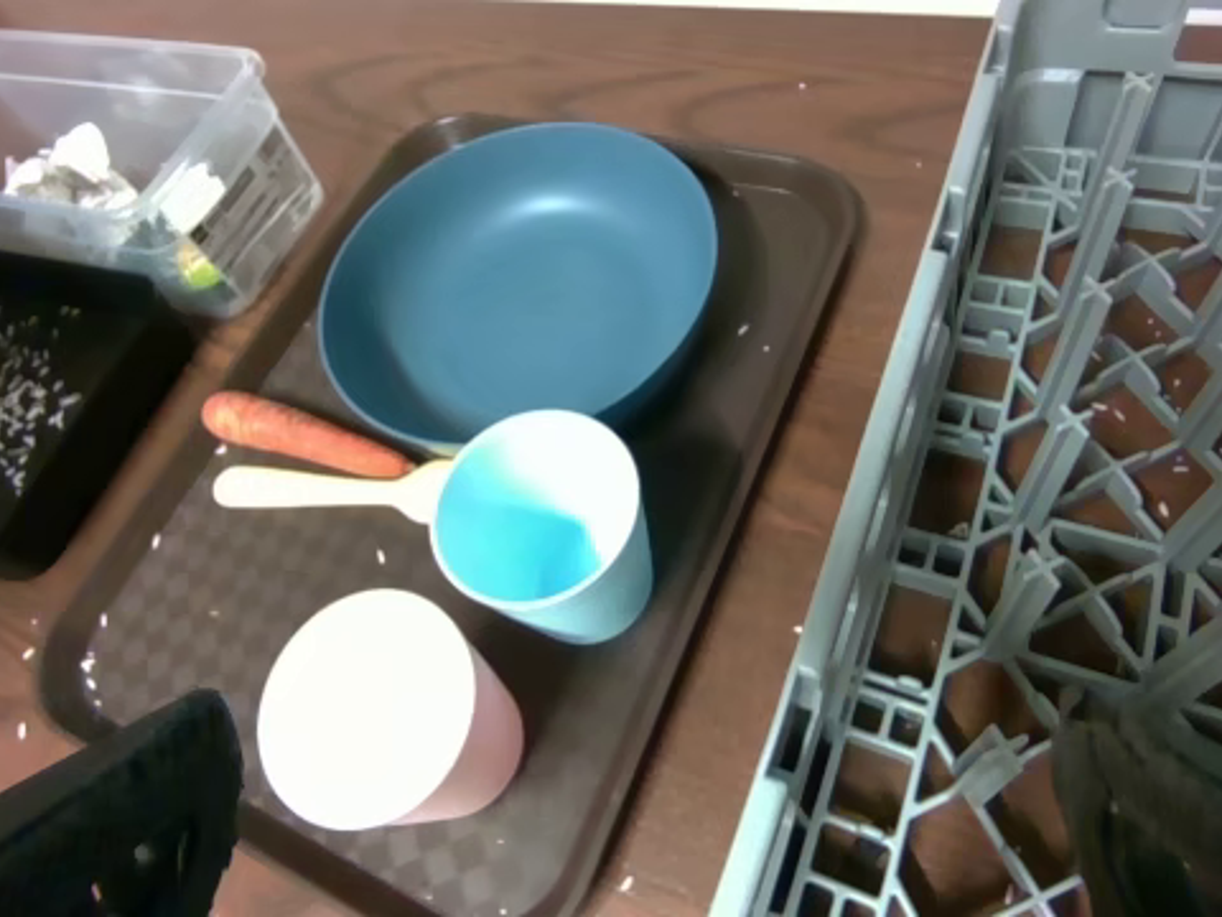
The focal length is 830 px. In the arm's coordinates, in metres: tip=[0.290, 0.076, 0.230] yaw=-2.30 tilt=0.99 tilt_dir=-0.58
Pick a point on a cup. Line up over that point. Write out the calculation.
Cup: pixel (390, 724)
Where the gripper would land: (750, 864)
Error right in the image: about -0.114 m
Error up in the image: about 0.043 m
Image right, in the arm's axes = (cos(yaw), sin(yaw)) = (cos(-2.30), sin(-2.30)) = (-0.666, -0.746)
Image up, in the arm's axes = (-sin(yaw), cos(yaw)) = (0.746, -0.666)
Move = error right * image right + error up * image up = -0.114 * (-0.666, -0.746) + 0.043 * (0.746, -0.666) = (0.108, 0.056) m
Goal = tip + move = (0.290, 0.076) + (0.108, 0.056) = (0.398, 0.132) m
Length of the move = sqrt(0.108^2 + 0.056^2) = 0.122 m
Lined up to begin with (within 0.02 m)? 0.122 >= 0.02, so no
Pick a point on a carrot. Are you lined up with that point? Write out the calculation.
Carrot: pixel (248, 421)
Where the gripper would land: (750, 864)
Error right in the image: about -0.247 m
Error up in the image: about 0.211 m
Image right, in the arm's axes = (cos(yaw), sin(yaw)) = (cos(-2.30), sin(-2.30)) = (-0.666, -0.746)
Image up, in the arm's axes = (-sin(yaw), cos(yaw)) = (0.746, -0.666)
Move = error right * image right + error up * image up = -0.247 * (-0.666, -0.746) + 0.211 * (0.746, -0.666) = (0.322, 0.044) m
Goal = tip + move = (0.290, 0.076) + (0.322, 0.044) = (0.612, 0.120) m
Length of the move = sqrt(0.322^2 + 0.044^2) = 0.325 m
Lined up (within 0.02 m)? 0.325 >= 0.02, so no
